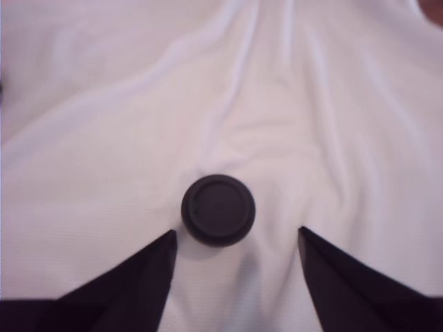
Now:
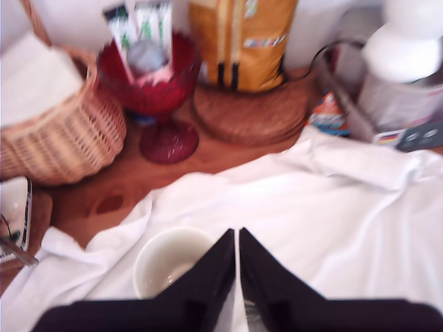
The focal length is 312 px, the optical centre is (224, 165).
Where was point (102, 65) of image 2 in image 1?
out of view
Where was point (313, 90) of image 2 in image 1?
out of view
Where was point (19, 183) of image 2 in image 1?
out of view
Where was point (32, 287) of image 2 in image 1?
out of view
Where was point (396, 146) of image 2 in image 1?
out of view
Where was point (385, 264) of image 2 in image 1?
[254, 50]
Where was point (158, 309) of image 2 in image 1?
on the gripper
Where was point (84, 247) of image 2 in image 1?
out of view
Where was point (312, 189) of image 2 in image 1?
out of view
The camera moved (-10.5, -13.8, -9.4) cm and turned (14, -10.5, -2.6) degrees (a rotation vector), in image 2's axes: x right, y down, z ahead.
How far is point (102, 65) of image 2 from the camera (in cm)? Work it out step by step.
Same point in image 1: out of view, so can't triangulate
Estimated depth: about 37.5 cm
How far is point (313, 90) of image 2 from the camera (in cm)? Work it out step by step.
Same point in image 1: out of view, so can't triangulate
Estimated depth: about 53.4 cm
